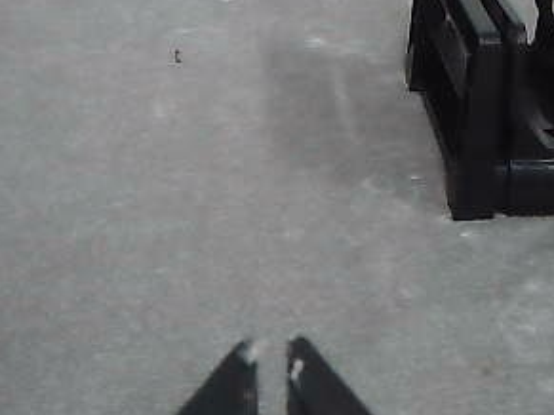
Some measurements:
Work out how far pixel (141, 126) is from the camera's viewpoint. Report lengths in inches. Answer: 15.9
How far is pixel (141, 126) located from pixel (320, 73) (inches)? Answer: 4.0
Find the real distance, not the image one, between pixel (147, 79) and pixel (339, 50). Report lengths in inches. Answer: 4.1
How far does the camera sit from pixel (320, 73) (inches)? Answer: 17.5
